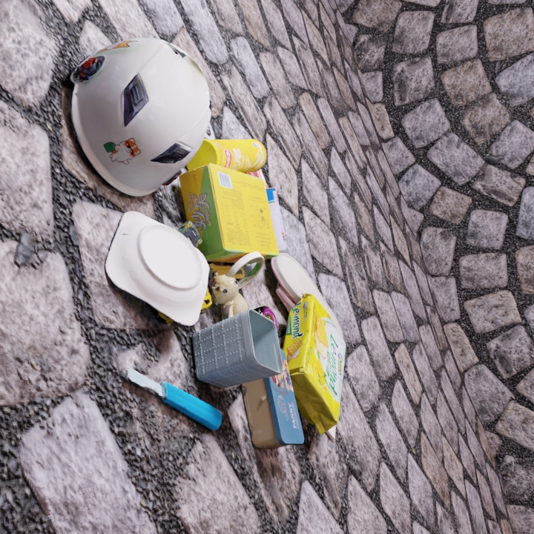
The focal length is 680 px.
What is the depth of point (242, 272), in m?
1.205
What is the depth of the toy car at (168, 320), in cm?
103.7
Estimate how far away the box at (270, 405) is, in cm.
115.0
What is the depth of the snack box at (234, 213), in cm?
123.4
